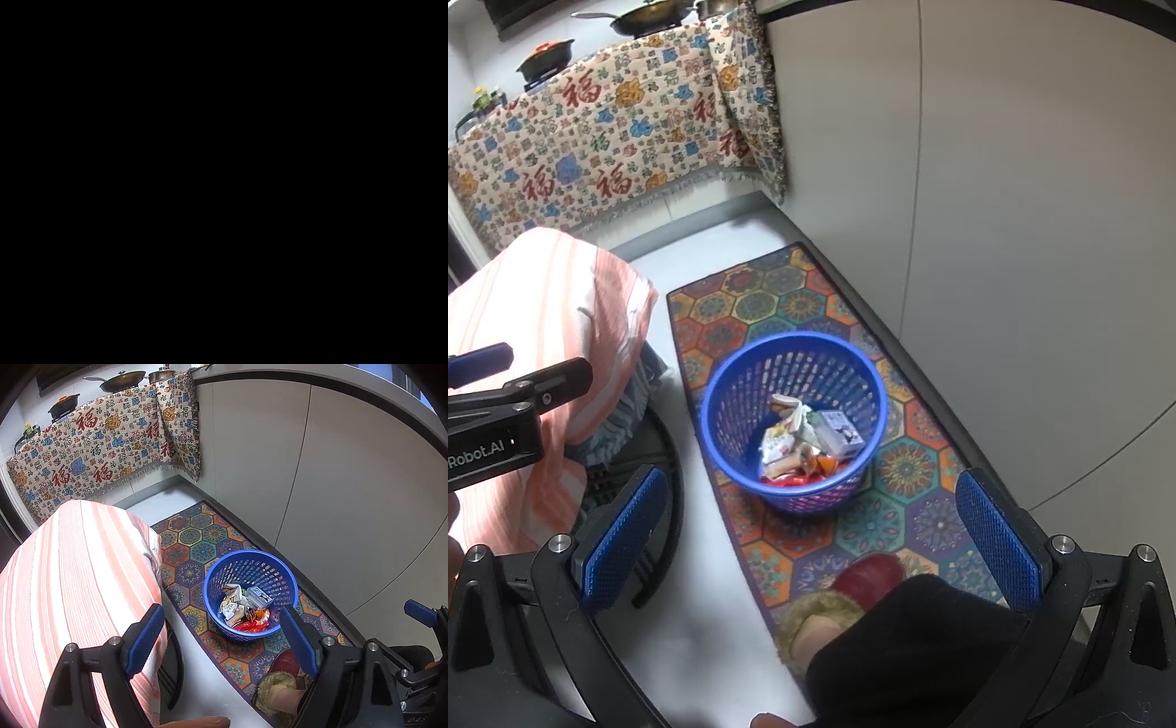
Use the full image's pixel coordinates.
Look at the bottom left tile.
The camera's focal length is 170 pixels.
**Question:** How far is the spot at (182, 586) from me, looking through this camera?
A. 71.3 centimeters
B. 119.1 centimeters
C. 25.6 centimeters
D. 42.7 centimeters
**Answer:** A. 71.3 centimeters

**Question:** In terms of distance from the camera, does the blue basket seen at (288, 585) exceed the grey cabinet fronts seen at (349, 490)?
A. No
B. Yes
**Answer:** B. Yes

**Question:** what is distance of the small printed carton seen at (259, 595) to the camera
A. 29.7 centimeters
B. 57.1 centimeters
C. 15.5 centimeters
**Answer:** B. 57.1 centimeters

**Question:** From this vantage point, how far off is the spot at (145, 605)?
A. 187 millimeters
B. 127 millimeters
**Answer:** A. 187 millimeters

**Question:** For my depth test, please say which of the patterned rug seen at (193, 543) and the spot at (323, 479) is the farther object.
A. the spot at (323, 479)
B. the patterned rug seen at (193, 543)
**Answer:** B. the patterned rug seen at (193, 543)

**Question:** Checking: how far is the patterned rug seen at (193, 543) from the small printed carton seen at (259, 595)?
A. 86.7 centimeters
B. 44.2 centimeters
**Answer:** B. 44.2 centimeters

